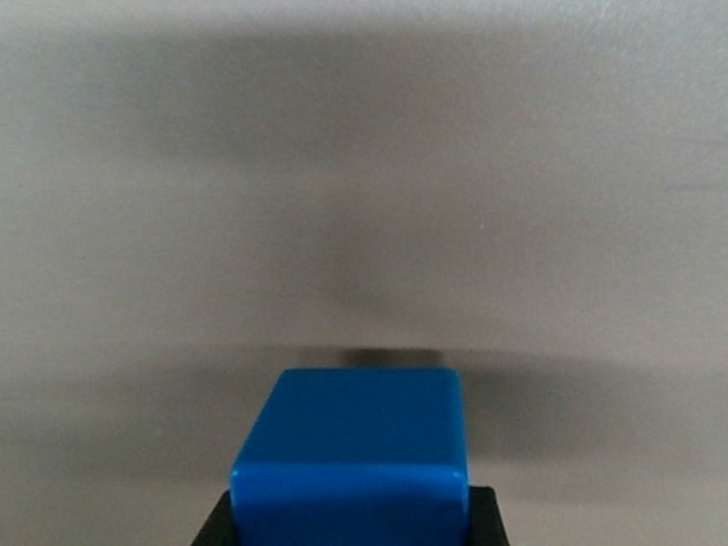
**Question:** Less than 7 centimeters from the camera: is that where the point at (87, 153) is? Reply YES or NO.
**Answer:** NO

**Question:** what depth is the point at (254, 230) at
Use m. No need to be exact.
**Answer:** roughly 0.18 meters

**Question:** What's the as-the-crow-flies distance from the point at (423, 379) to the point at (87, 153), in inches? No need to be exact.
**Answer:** roughly 4 inches

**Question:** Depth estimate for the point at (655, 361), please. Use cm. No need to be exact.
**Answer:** roughly 17 centimeters

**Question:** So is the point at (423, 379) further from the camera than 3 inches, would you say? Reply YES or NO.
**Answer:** YES

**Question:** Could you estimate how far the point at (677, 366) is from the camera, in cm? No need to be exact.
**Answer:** roughly 17 centimeters

